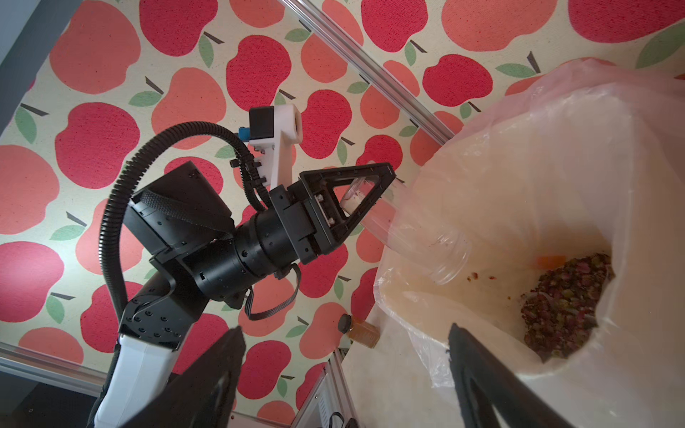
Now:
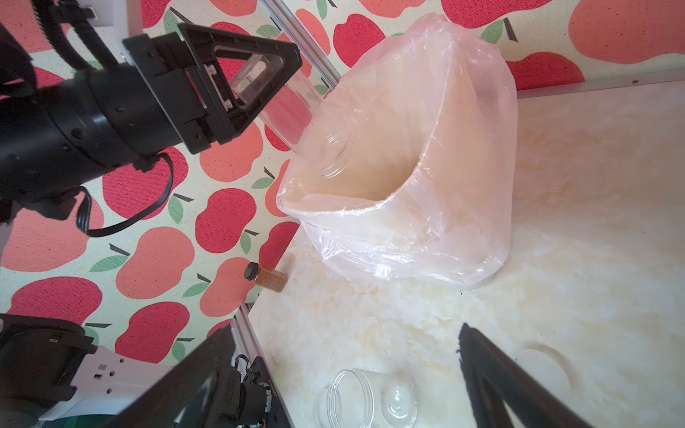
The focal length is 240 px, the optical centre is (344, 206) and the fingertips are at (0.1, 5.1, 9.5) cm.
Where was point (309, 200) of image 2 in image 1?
[411, 301]
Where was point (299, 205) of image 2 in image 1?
[399, 306]
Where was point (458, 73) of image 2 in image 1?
[651, 170]
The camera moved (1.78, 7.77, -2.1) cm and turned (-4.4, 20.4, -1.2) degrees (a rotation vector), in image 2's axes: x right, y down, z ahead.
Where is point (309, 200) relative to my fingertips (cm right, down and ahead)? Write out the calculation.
Same point in image 1: (411, 301)
Lens distortion: small
Corrected for the turn = (411, 301) rotated by (4.4, -20.4, 1.2) degrees = (322, 278)
Parallax in y = 278 − 200 = 78 px
Pixels from centre = 278 − 206 = 72 px
Depth = (focal length × move down − pixels from centre × move ahead) / parallax = (240 × 7.77 − 72 × (-2.1)) / 78 = (1864.8 − (-151.2)) / 78 = 2016 / 78 = 25.8 cm
Right of the camera = (x − centre x) × depth / focal length = (309 − 344) × 25.8 / 240 = -3.8 cm
Down from the camera = (y − centre y) × depth / focal length = (200 − 206) × 25.8 / 240 = -0.6 cm
From the fingertips = (right, down, depth) − fingertips = (-3.8, -0.6, 25.8) − (0.1, 5.1, 9.5) = (-3.9, -5.7, 16.3) cm
Between the fingers? no
